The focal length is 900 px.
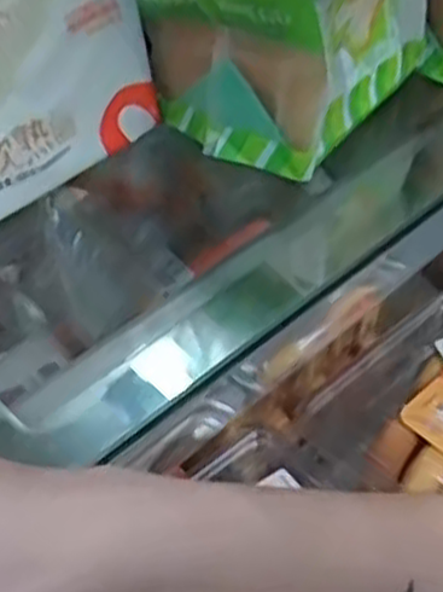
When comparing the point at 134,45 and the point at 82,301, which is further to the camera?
the point at 82,301

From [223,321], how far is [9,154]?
0.160m

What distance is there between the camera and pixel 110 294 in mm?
716

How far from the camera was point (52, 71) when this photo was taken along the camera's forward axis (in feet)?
1.238

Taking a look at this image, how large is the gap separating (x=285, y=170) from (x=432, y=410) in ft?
0.616

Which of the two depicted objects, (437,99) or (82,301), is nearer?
(437,99)

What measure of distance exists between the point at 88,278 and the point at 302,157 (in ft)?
1.205

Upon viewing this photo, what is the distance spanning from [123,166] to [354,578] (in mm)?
584

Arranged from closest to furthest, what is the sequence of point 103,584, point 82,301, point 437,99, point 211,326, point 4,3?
point 103,584
point 4,3
point 437,99
point 211,326
point 82,301

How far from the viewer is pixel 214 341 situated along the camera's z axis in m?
0.495

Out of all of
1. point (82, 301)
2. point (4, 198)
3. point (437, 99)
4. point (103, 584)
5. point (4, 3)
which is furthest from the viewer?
point (82, 301)

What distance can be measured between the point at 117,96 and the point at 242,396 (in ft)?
0.659

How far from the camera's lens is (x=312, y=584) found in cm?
24.2

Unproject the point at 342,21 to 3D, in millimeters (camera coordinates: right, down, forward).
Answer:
(51, -117, 379)

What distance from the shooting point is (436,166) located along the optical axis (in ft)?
1.524

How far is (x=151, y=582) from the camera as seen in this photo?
0.226 m

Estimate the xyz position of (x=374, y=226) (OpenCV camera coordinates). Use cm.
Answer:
(8.2, -3.7, 48.2)

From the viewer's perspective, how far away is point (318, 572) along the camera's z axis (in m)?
0.240

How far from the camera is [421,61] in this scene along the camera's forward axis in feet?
1.458

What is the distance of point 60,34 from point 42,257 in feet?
1.267

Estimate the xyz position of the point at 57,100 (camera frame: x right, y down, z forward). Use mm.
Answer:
(-71, -85, 387)

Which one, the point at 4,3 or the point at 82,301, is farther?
the point at 82,301

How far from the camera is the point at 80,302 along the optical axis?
0.731 metres
